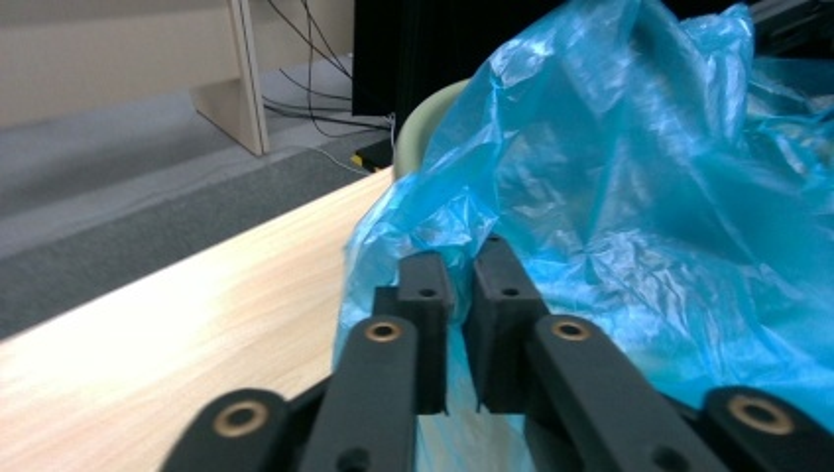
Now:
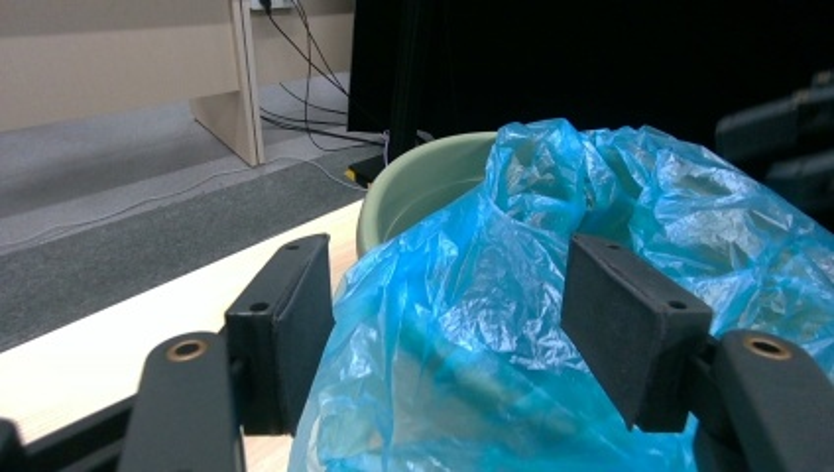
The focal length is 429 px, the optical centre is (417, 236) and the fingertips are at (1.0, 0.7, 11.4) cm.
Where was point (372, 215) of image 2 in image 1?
[414, 141]
